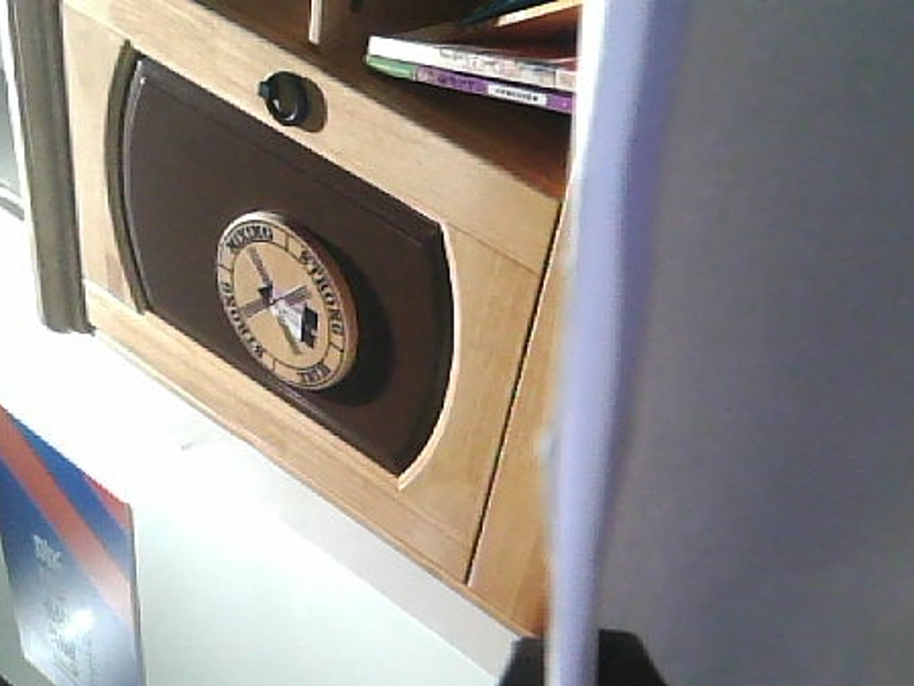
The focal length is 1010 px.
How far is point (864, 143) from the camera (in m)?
0.227
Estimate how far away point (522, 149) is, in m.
0.707
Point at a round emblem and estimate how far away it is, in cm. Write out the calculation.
Pixel: (283, 294)
Opposite edges: (244, 215), (330, 386)
Apparent size = √((330 − 244)² + (386 − 215)²) = 191 px
Physical size ≈ 15.9 cm
Depth = focal length × physical size ÷ apparent size = 1010 × 15.9 ÷ 191 = 84.1 cm
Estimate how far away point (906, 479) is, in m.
0.224
